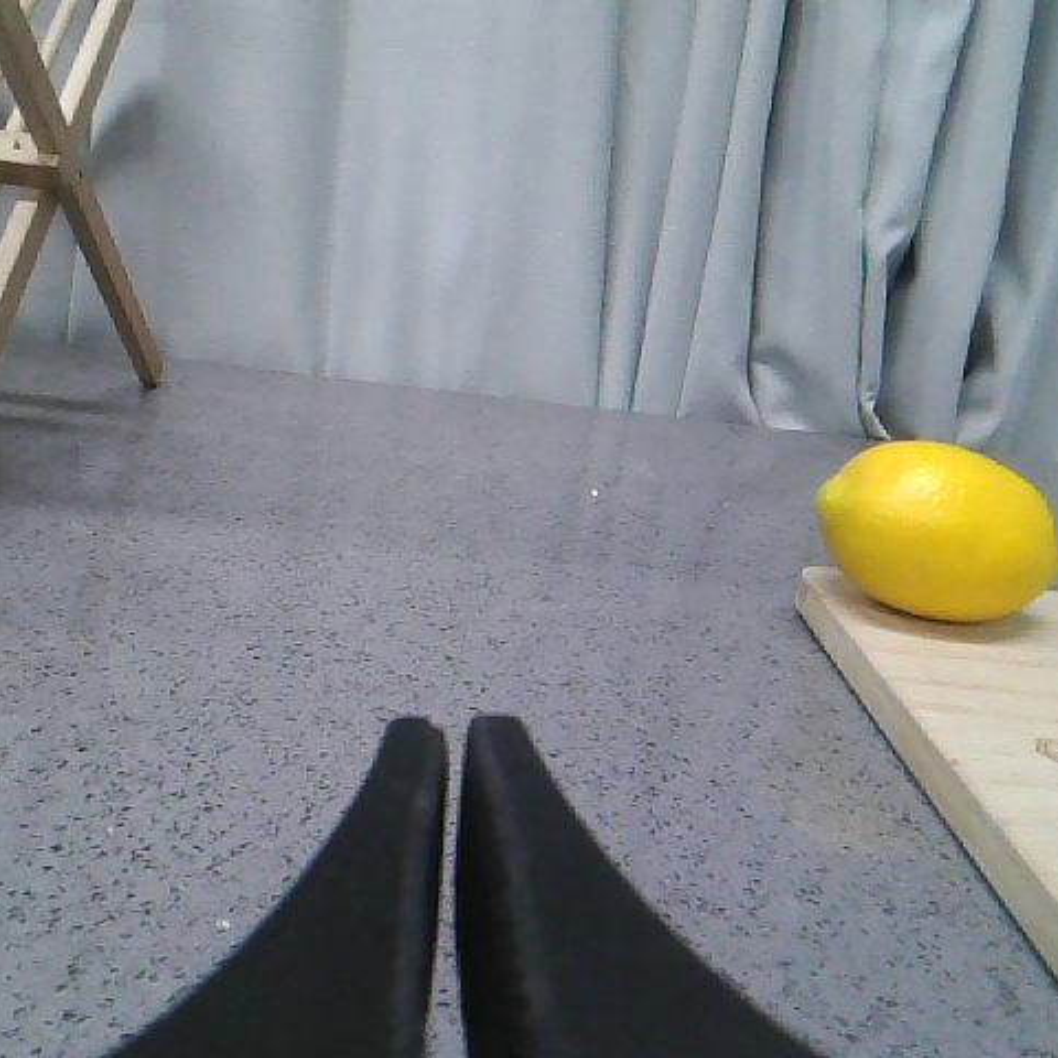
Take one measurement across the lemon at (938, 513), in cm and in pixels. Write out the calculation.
Real span ≈ 6.2 cm
Opposite edges: (938, 444), (938, 618)
Span in the image = 618 - 444 = 174 px
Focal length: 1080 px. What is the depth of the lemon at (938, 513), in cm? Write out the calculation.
Depth = focal length × real span / span in the image = 1080 × 6.2 / 174 = 38.5 cm
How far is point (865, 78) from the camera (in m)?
0.67
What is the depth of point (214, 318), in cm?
75.3
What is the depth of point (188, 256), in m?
0.74
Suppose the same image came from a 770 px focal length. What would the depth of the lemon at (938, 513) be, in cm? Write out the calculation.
Depth = focal length × real span / span in the image = 770 × 6.2 / 174 = 27.4 cm
